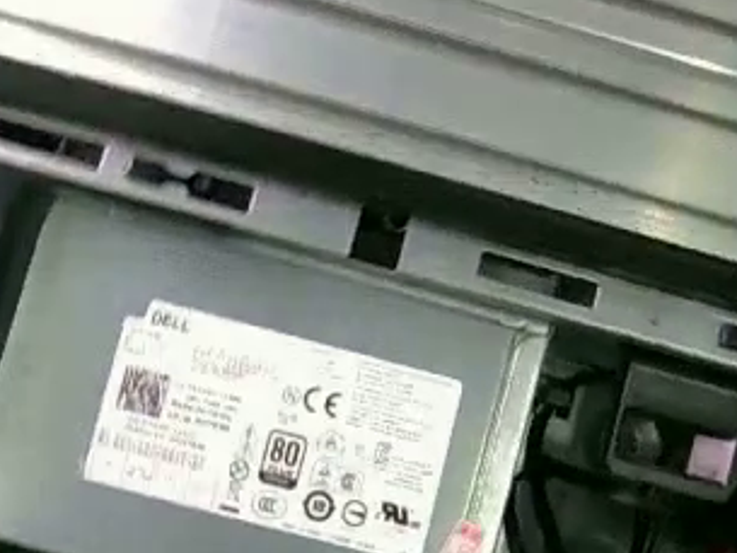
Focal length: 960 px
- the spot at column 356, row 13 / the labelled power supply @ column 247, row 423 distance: 23.7 cm
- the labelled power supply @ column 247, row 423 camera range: 21.1 cm
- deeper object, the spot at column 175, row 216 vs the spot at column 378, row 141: The spot at column 378, row 141
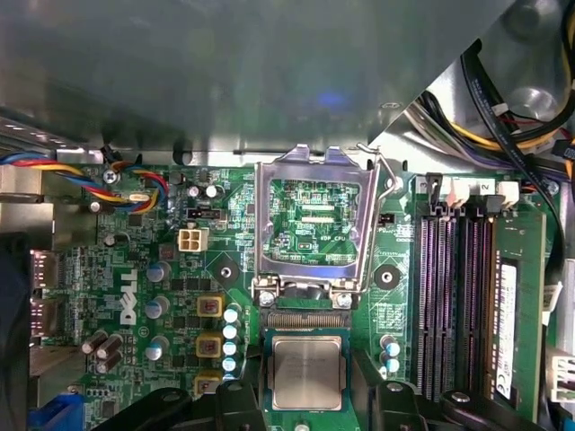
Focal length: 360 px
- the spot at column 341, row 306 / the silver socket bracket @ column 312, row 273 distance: 2.1 cm
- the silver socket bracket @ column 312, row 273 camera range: 16.3 cm
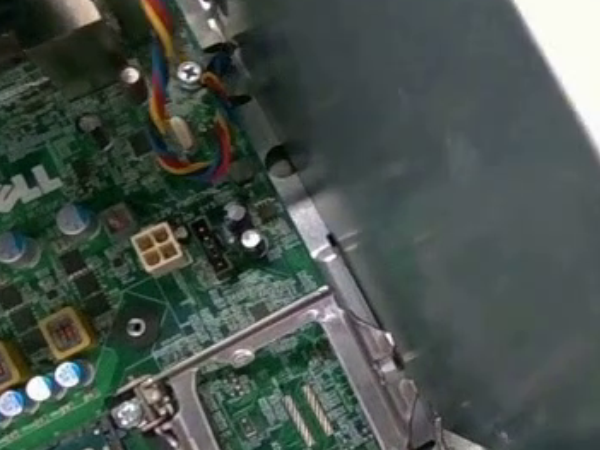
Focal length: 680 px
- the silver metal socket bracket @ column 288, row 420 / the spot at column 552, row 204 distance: 13.7 cm
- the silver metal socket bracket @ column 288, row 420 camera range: 18.1 cm
